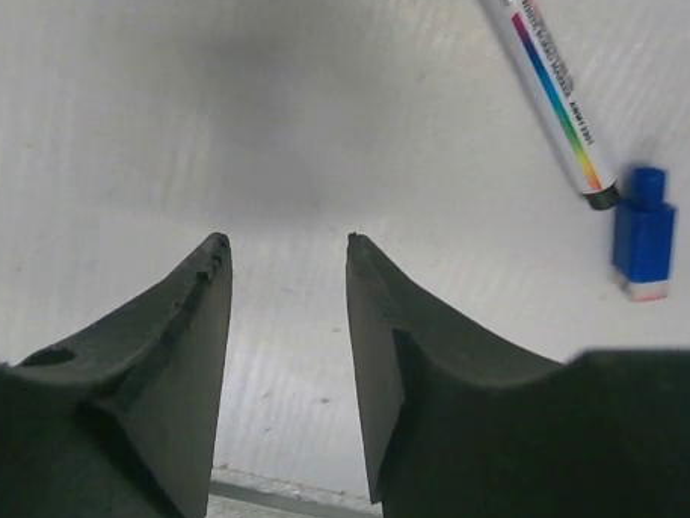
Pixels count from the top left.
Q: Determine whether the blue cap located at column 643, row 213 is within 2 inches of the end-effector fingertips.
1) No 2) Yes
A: 1
